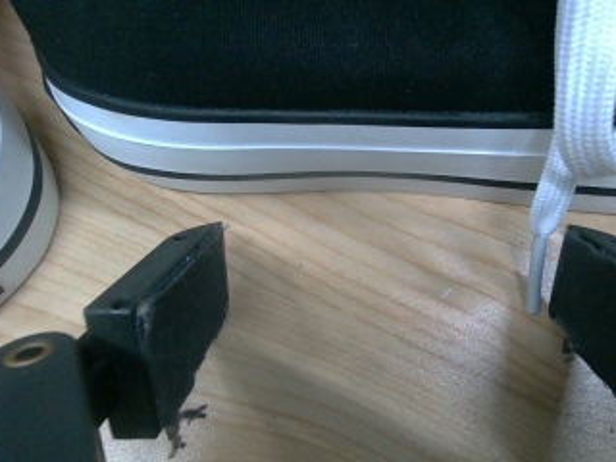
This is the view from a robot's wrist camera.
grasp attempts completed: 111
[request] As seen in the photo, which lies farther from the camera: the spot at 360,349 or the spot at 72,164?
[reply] The spot at 72,164
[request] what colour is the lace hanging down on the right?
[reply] white
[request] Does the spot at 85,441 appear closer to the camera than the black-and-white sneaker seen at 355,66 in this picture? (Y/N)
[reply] Y
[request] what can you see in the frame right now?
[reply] A dark canvas shoe with a white sole and lace, part of another white-edged item at the left, and black gripper fingers over a wood-grain surface.
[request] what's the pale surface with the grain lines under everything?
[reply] a wood-grain tabletop or floor
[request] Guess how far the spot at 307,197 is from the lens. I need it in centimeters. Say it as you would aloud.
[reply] Twelve centimetres
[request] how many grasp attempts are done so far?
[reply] 111 grasp attempts have been completed.
